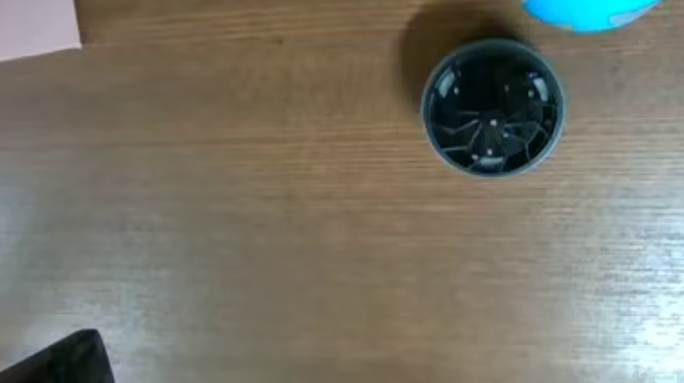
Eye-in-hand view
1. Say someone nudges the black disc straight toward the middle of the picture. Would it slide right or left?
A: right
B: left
B
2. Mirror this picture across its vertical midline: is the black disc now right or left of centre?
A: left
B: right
A
